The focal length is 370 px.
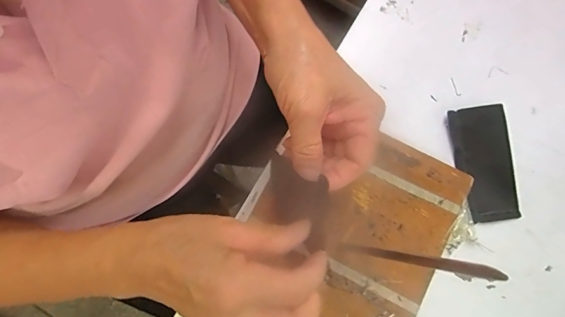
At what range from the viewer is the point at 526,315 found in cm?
35.2

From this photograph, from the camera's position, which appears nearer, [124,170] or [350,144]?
[350,144]

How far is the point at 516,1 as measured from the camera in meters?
0.423

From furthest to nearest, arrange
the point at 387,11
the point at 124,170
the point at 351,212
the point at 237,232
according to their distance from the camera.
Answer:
1. the point at 387,11
2. the point at 351,212
3. the point at 124,170
4. the point at 237,232

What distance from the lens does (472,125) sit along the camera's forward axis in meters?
0.377

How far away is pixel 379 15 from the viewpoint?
41.6 centimetres

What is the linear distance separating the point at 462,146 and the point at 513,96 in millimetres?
88

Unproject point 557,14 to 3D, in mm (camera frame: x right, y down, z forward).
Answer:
(325, -170, 434)

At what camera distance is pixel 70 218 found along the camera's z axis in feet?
0.931

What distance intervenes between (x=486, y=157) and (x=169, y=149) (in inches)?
12.35

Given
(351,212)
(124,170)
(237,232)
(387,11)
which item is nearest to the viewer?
(237,232)

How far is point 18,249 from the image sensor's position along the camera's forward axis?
9.42 inches

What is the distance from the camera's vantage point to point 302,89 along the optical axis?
218 millimetres

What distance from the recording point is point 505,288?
0.355 metres

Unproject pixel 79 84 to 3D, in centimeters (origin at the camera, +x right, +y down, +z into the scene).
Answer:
(-12.2, -4.5, 22.1)

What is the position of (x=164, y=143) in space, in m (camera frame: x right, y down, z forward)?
(-0.106, -0.013, 0.330)

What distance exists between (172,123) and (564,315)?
1.354 feet

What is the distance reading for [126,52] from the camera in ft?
0.802

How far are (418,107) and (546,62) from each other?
176 mm

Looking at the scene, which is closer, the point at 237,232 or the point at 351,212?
the point at 237,232

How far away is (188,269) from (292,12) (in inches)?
6.70

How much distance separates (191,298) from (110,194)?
0.144 meters

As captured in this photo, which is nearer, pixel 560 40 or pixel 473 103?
pixel 473 103
